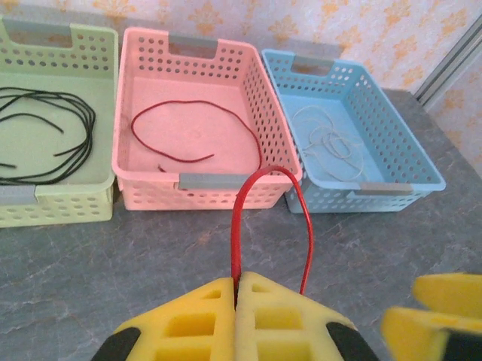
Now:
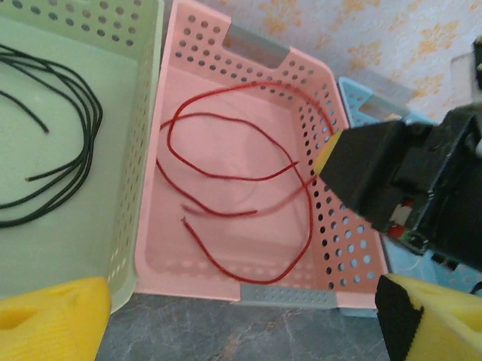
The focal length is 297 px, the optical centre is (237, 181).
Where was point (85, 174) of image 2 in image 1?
[89, 150]
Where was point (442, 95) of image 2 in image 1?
[366, 42]
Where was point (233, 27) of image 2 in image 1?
[172, 37]
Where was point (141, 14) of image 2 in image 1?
[106, 46]
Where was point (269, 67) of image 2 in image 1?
[208, 58]
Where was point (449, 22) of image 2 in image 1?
out of view
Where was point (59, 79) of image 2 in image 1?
[66, 101]
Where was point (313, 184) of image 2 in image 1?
[258, 132]
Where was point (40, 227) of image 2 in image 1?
[67, 183]
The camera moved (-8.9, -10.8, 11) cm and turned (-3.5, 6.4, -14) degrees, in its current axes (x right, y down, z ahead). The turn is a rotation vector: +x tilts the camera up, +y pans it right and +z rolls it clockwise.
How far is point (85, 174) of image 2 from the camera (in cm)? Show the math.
Match in image 1: (89, 150)
Lens distortion: small
Corrected for the turn = (89, 150) rotated by (3.5, -6.4, 14) degrees = (59, 87)
Parallax in y = 87 − 174 = -87 px
Pixels from centre = 87 − 181 = -94 px
Depth = (focal length × move down − pixels from centre × move ahead) ÷ parallax = (297 × (-10.8) − (-94) × 11) ÷ (-87) = (-3207.6 − (-1034)) ÷ (-87) = -2173.6 ÷ (-87) = 25.0 cm
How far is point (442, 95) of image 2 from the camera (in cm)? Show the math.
Match in image 1: (366, 42)
Lens distortion: small
Corrected for the turn = (366, 42) rotated by (3.5, -6.4, 14) degrees = (362, 58)
Parallax in x = 362 − 442 = -80 px
Pixels from centre = 362 − 237 = 125 px
Depth = (focal length × move right − pixels from centre × move ahead) ÷ parallax = (297 × (-8.9) − 125 × 11) ÷ (-80) = (-2643.3 − 1375) ÷ (-80) = -4018.3 ÷ (-80) = 50.2 cm
